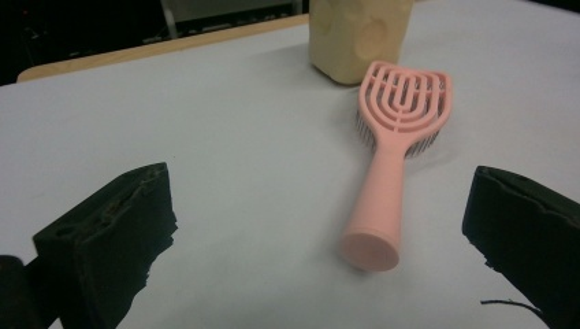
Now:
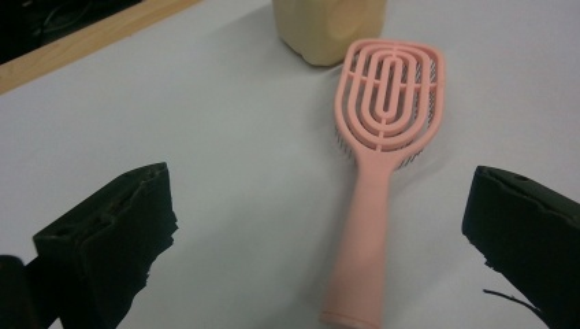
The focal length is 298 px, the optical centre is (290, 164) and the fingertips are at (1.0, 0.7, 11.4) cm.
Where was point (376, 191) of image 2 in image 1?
[393, 158]
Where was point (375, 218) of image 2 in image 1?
[393, 173]
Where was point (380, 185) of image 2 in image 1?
[397, 155]
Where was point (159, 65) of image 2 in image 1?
[202, 72]
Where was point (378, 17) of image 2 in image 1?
[395, 49]
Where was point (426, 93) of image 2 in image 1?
[436, 96]
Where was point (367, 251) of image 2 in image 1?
[385, 199]
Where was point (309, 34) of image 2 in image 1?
[339, 52]
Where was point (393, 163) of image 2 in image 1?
[408, 141]
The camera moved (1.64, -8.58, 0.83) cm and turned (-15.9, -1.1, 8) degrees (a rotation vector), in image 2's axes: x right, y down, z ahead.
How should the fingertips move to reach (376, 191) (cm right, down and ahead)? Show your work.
In image 1: (393, 158)
Lens distortion: small
Without the rotation = (393, 158) rotated by (15.9, 1.1, -8) degrees = (397, 57)
Disparity in y = 57 - 191 = -134 px
Pixels from centre = 57 - 164 = -107 px
Depth = (focal length * move down - pixels from centre * move ahead) / disparity = (298 * (-8.58) - (-107) * 0.83) / (-134) = (-2556.84 - (-88.81)) / (-134) = -2468.03 / (-134) = 18.4 cm
Right of the camera = (x - centre x) * depth / focal length = (376 - 290) * 18.4 / 298 = 5.3 cm
Down from the camera = (y - centre y) * depth / focal length = (191 - 164) * 18.4 / 298 = 1.7 cm
From the fingertips = (right, down, depth) - fingertips = (5.3, 1.7, 18.4) - (1.0, 0.7, 11.4) = (4.3, 1.0, 7.0) cm
Between the fingers? no
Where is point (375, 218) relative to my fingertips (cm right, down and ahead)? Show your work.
In image 1: (393, 173)
Lens distortion: small
Without the rotation = (393, 173) rotated by (15.9, 1.1, -8) degrees = (398, 73)
Disparity in y = 73 - 218 = -145 px
Pixels from centre = 73 - 164 = -91 px
Depth = (focal length * move down - pixels from centre * move ahead) / disparity = (298 * (-8.58) - (-91) * 0.83) / (-145) = (-2556.84 - (-75.53)) / (-145) = -2481.31 / (-145) = 17.1 cm
Right of the camera = (x - centre x) * depth / focal length = (375 - 290) * 17.1 / 298 = 4.9 cm
Down from the camera = (y - centre y) * depth / focal length = (218 - 164) * 17.1 / 298 = 3.1 cm
From the fingertips = (right, down, depth) - fingertips = (4.9, 3.1, 17.1) - (1.0, 0.7, 11.4) = (3.9, 2.4, 5.7) cm
Between the fingers? no
